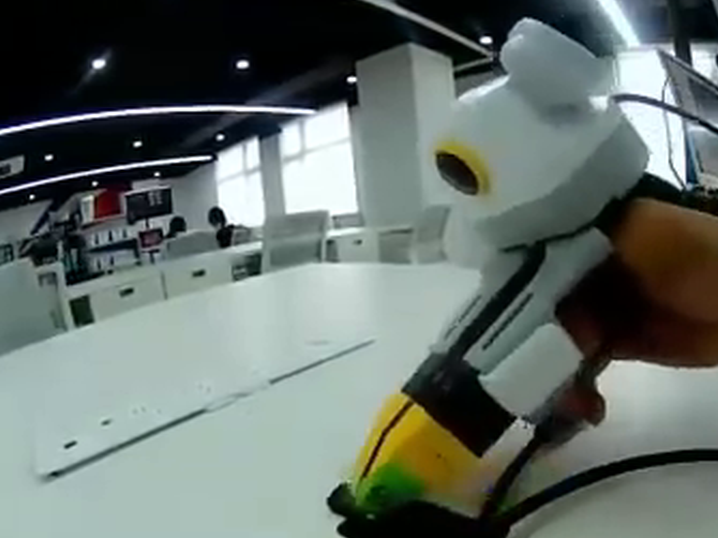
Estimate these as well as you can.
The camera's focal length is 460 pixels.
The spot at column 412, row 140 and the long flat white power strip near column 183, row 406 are 168.2 in apart.
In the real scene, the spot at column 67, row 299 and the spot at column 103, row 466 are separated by 77.2 in, point to point.
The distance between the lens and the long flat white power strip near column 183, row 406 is 11.6 in.
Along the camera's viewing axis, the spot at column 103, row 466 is 8.6 in out.
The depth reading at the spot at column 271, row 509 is 6.7 in.
